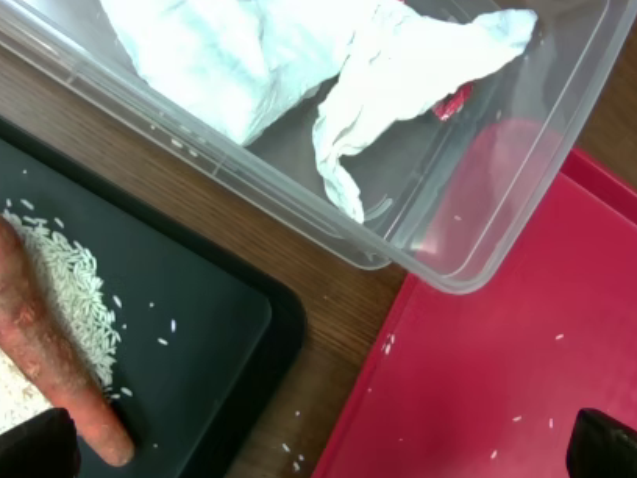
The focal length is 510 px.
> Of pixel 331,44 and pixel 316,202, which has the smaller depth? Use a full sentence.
Between pixel 316,202 and pixel 331,44, the nearer to the camera turns out to be pixel 316,202.
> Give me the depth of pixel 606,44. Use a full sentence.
The photo places pixel 606,44 at a depth of 23.3cm.
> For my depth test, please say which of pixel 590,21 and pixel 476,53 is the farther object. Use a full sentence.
Comparing pixel 590,21 with pixel 476,53, the object at greater depth is pixel 476,53.
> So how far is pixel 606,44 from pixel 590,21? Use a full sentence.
Pixel 606,44 and pixel 590,21 are 2.2cm apart.
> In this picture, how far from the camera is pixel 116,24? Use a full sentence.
From the lens, pixel 116,24 is about 25.4cm away.
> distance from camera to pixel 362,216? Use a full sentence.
As far as I can tell, pixel 362,216 is 29.5cm from the camera.
